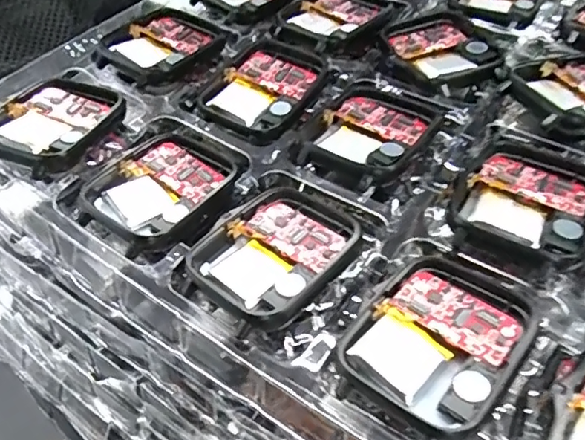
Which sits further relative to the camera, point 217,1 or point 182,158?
point 217,1

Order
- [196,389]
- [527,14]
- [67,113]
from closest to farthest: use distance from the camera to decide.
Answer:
[196,389], [67,113], [527,14]

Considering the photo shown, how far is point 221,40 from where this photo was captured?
0.217 meters

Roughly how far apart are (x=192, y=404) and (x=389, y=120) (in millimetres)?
117

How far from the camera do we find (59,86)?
0.198 meters

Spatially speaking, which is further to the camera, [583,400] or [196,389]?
[196,389]

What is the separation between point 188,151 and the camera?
181 mm

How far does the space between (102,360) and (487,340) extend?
0.466 feet

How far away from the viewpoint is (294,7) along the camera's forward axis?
229 millimetres

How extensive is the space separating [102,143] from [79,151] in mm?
13

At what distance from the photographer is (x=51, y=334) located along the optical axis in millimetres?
214

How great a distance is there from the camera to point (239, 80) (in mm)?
201

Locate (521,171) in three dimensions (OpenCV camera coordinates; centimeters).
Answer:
(7.0, -1.5, 16.1)

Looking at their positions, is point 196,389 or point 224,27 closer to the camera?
point 196,389

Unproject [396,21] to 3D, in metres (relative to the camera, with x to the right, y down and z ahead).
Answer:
(0.044, -0.083, 0.219)

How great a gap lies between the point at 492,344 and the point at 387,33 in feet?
0.452

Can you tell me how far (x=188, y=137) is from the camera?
183 millimetres

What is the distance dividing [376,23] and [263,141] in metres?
0.080

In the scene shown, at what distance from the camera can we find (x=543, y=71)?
19.3cm

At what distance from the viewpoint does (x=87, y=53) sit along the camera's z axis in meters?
0.220

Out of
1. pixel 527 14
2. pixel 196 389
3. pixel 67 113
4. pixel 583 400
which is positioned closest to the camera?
pixel 583 400

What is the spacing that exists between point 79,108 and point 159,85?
0.031 meters

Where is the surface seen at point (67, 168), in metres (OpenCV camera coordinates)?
(-0.075, -0.017, 0.174)
